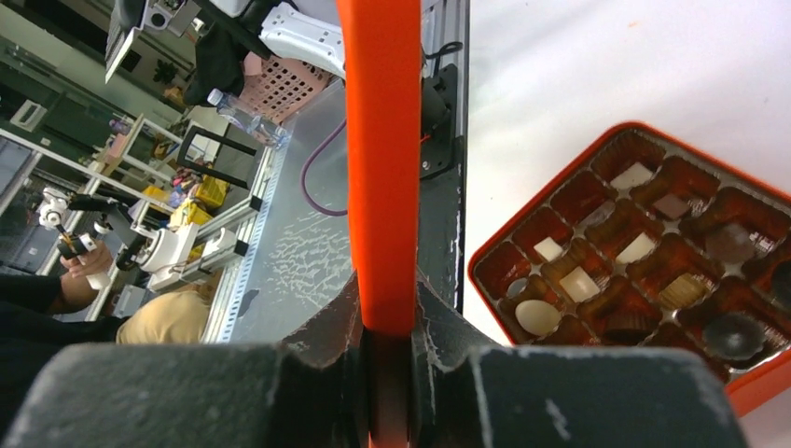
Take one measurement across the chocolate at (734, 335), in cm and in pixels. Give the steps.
True span: about 2.7 cm
Edge pixels: (734, 313), (734, 359)
Apparent span = 359 - 313 = 46 px
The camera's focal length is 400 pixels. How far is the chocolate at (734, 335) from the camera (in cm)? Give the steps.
Distance from the camera = focal length * true span / apparent span = 400 * 2.7 / 46 = 23.5 cm
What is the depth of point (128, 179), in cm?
410.1
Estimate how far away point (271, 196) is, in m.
0.85
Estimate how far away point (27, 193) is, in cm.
301.5
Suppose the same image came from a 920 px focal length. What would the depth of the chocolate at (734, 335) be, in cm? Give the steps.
Distance from the camera = focal length * true span / apparent span = 920 * 2.7 / 46 = 54.0 cm
